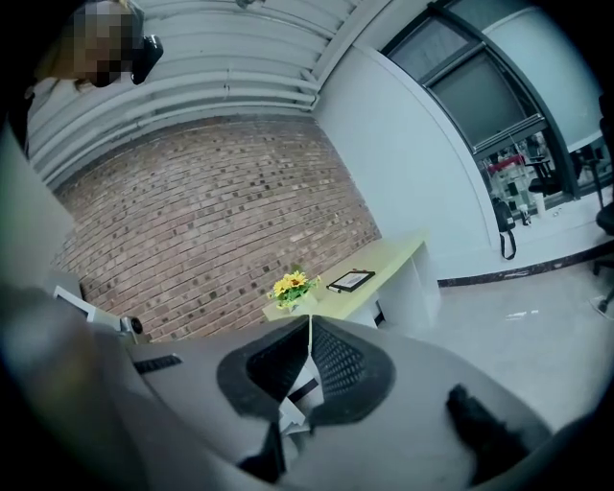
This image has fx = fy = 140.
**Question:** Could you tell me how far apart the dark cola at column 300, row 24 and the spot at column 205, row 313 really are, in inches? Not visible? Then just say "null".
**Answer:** null

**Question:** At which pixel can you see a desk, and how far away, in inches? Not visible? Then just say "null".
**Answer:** column 385, row 273, 23.1 inches

